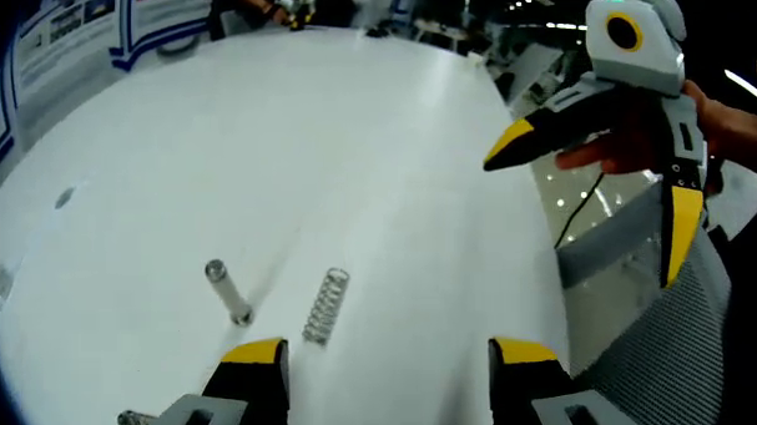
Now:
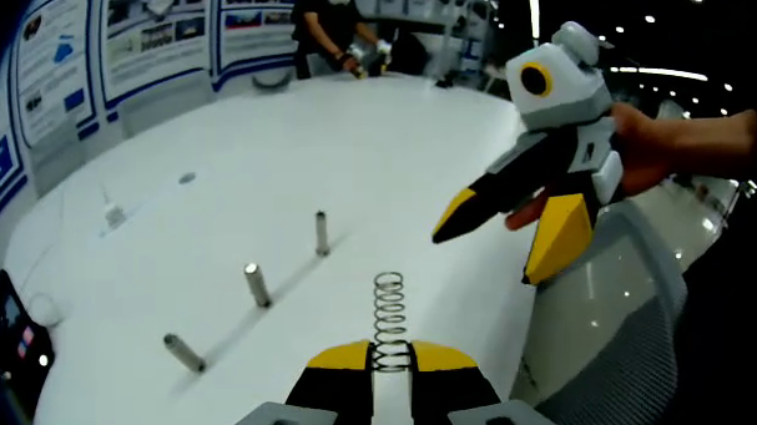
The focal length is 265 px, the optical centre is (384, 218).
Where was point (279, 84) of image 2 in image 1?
[189, 46]
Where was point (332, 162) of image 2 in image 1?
[245, 135]
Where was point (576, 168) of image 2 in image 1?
moved
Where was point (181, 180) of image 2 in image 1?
[58, 202]
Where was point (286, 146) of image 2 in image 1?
[183, 121]
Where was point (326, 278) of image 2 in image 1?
hidden
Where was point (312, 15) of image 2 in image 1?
out of view
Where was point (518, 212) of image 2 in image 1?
moved
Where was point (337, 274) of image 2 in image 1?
hidden
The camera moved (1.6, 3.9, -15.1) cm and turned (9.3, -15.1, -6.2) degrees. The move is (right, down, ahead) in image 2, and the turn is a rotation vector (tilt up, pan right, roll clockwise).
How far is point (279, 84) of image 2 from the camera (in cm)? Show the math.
Match in image 1: (189, 46)
Lens distortion: too large to triangulate
Estimated depth ≈ 91.6 cm
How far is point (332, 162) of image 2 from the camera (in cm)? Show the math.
Match in image 1: (245, 135)
Lens distortion: too large to triangulate
Estimated depth ≈ 48.4 cm
